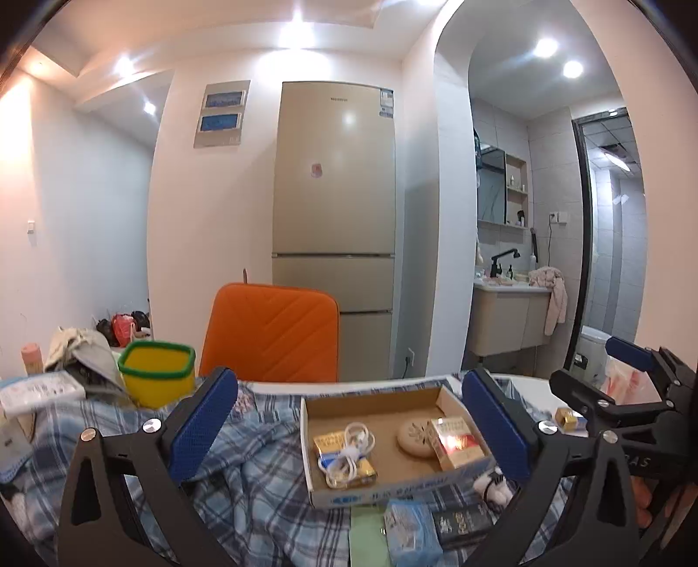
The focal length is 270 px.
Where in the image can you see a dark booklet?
(458, 526)

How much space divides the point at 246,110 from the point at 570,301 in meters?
2.599

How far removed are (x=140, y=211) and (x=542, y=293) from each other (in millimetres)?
4100

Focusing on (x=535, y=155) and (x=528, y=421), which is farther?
(x=535, y=155)

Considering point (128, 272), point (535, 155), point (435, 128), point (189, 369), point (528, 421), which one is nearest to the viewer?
point (528, 421)

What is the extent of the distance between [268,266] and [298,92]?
0.986 meters

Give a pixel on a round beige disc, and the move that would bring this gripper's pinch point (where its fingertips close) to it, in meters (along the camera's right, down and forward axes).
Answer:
[415, 438], offset (0.094, 0.171, 0.193)

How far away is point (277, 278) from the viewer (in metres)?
1.072

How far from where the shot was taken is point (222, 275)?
4.921 ft

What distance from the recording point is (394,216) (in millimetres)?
1115

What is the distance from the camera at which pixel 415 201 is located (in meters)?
1.487

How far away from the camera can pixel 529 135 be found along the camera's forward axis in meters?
1.687

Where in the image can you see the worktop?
[393,380]

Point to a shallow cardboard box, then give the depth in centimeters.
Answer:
(375, 491), 22.2 centimeters

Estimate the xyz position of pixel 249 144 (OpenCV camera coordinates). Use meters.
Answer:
(-0.600, -0.898, 1.387)

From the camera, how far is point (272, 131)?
1.397 metres

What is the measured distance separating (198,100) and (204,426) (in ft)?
6.602

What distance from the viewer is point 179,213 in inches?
54.51

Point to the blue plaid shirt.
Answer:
[244,476]

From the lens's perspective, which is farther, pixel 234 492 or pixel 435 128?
pixel 435 128

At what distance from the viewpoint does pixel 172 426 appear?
0.206 feet

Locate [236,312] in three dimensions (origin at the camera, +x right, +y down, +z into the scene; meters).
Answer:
(-0.270, 0.052, 0.612)

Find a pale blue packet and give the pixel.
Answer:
[410,534]
